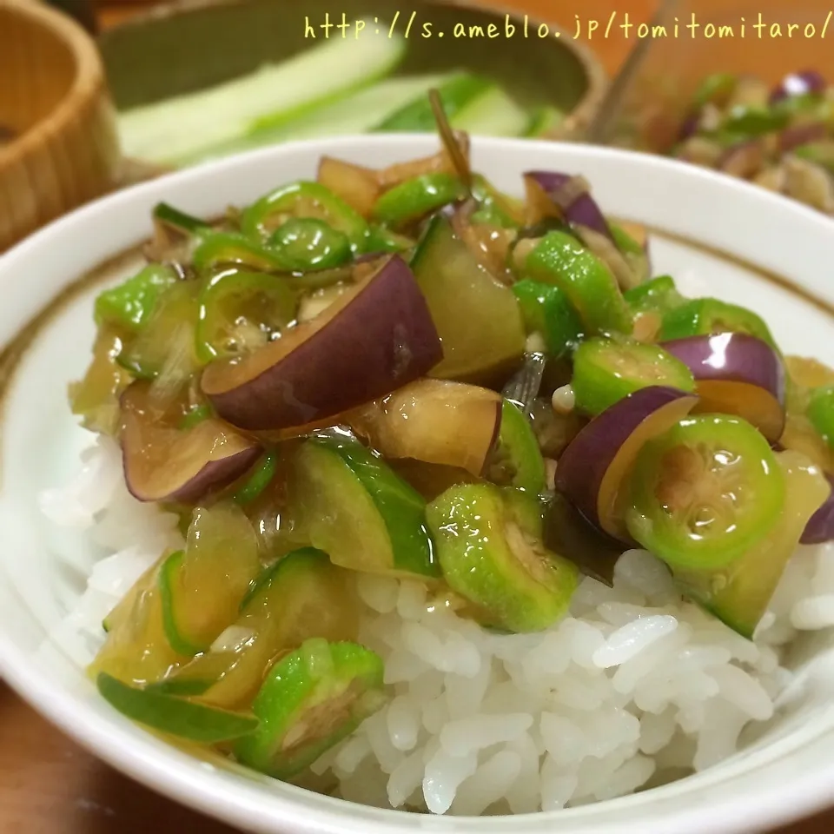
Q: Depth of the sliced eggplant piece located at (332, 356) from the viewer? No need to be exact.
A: 18 cm
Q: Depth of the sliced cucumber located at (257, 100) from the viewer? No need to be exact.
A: 36 cm
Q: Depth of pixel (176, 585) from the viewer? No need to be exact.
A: 18 cm
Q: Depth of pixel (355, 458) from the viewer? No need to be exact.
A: 18 cm
